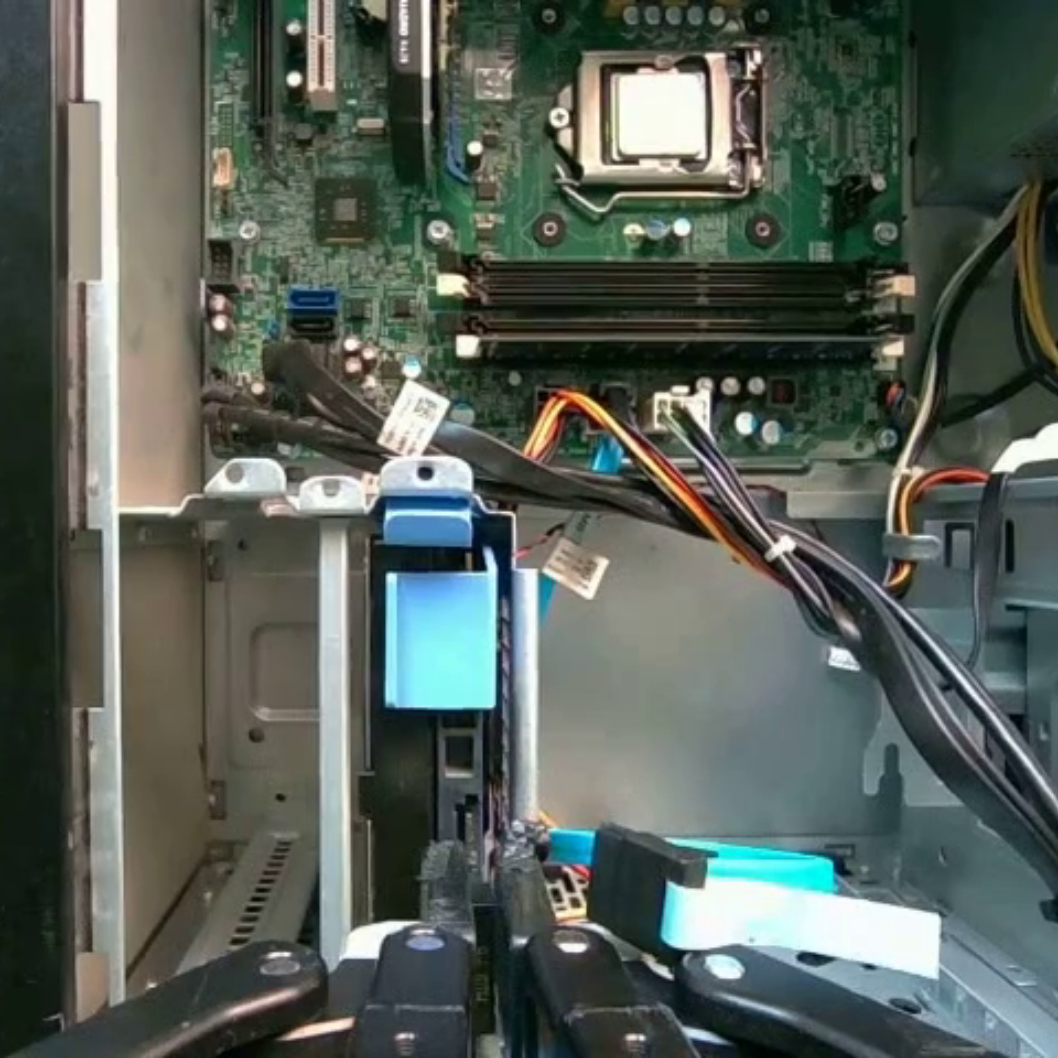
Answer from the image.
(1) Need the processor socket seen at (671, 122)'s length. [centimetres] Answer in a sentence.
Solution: It's about 7.4 cm long.
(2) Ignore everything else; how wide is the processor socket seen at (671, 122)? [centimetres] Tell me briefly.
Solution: About 4.8 cm across.
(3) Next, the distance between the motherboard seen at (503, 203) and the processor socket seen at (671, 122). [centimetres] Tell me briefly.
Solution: Straight line: 6.3 cm.
